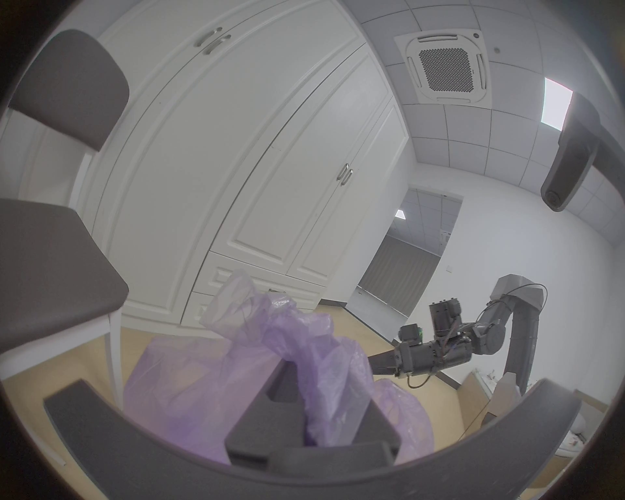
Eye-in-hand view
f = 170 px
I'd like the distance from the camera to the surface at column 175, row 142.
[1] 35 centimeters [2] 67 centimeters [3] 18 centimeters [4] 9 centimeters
1
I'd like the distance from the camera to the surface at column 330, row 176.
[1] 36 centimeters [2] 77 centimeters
2
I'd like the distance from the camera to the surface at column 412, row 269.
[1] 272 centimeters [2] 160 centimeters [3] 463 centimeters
3
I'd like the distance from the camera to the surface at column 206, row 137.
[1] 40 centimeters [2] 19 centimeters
1
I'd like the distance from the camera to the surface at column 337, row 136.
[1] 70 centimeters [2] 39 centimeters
1
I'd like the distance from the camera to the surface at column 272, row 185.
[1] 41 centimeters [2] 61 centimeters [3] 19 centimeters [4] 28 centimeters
2
